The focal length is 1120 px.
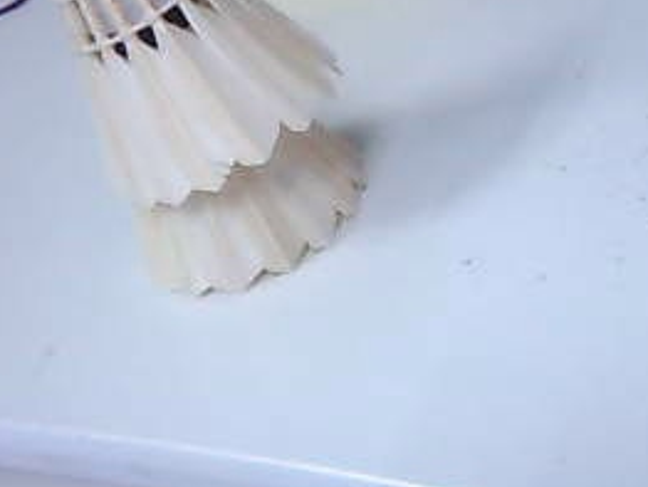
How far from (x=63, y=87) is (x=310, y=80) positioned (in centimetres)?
19.0

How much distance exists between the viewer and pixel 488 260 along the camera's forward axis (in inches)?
10.20

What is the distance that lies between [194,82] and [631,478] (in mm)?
133

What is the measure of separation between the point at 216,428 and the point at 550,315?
0.077m

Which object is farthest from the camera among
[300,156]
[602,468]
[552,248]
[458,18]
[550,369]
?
[458,18]

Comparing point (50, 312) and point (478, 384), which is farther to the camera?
point (50, 312)

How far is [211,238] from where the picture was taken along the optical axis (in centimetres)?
28.6

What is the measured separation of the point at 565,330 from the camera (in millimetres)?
231

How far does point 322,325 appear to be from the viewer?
0.265 meters

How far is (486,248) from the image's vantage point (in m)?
0.263

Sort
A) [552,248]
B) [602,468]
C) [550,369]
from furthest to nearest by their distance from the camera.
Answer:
[552,248] → [550,369] → [602,468]

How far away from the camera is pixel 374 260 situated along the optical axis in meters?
0.277

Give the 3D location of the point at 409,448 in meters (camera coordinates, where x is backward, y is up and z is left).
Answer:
(-0.223, -0.041, -0.017)

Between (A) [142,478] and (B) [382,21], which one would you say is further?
(B) [382,21]

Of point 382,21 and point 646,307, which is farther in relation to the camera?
point 382,21

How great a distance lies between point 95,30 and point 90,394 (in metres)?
0.085

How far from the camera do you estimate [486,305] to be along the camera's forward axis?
247 mm

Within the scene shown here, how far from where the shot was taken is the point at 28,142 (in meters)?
0.411

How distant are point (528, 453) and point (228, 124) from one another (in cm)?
10.6

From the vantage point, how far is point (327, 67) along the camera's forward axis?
28.0 cm

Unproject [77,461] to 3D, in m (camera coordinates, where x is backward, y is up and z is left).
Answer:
(-0.272, -0.050, 0.056)

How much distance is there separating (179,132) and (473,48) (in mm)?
115

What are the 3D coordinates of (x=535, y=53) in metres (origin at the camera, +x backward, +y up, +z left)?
(-0.327, 0.056, -0.062)
